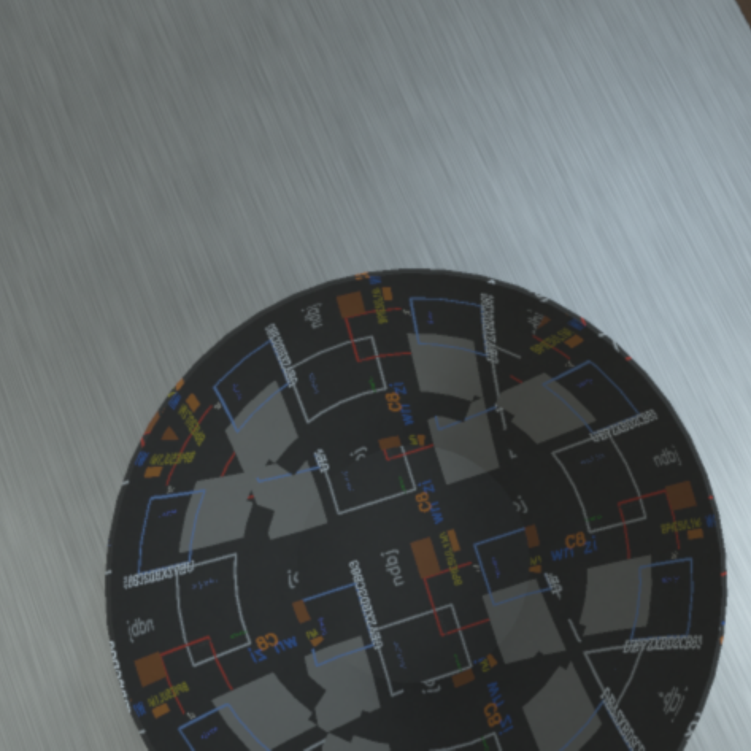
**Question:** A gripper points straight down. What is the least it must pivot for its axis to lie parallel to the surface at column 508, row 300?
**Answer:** ~9 deg

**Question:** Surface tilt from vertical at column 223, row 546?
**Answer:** ~34 deg

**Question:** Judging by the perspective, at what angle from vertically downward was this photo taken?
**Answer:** ~10 deg

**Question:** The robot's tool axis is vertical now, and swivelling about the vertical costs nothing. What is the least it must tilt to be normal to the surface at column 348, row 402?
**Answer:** ~52 deg

